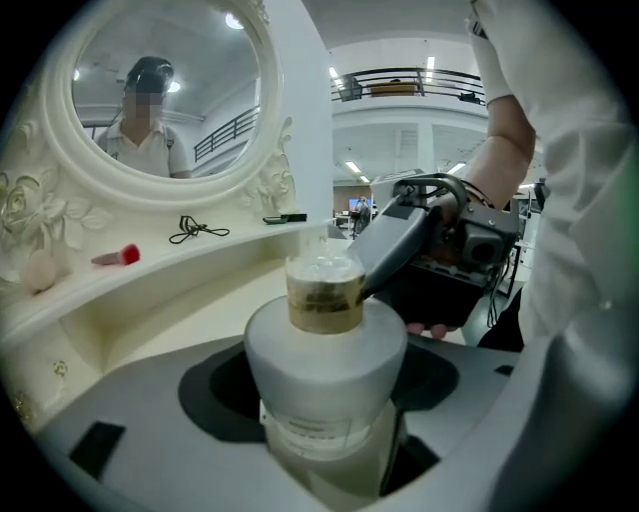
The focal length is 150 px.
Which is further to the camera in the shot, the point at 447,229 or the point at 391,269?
the point at 447,229

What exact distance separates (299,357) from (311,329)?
0.016 metres

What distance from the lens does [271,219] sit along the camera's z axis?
0.318 m

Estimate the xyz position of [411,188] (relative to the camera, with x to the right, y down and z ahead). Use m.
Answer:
(0.086, -0.063, 0.122)

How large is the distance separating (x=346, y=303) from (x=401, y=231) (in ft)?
0.177

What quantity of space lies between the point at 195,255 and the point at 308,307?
0.147 meters

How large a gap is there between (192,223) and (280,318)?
0.799 feet

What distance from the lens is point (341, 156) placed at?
11.526 feet

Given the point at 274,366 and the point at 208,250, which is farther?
the point at 208,250

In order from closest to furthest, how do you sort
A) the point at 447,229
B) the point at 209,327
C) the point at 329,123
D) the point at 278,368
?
the point at 278,368 < the point at 447,229 < the point at 209,327 < the point at 329,123

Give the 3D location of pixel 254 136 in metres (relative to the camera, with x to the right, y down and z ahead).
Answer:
(-0.173, -0.312, 0.313)

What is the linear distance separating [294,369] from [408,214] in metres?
0.114

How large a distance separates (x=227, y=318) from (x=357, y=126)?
10.438 feet

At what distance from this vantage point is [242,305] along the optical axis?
19.1 cm

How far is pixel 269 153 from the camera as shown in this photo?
0.330m

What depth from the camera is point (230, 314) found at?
17.1 centimetres

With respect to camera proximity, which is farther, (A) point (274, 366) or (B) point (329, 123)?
(B) point (329, 123)

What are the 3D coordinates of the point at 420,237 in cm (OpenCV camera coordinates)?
(6.5, -1.2, 8.6)

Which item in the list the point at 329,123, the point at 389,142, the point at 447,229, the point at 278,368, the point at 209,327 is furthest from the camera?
the point at 389,142

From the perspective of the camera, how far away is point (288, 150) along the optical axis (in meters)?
0.411

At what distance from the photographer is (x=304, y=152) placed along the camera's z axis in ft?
1.661

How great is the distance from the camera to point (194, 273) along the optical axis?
216 millimetres

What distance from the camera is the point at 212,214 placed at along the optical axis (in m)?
0.241
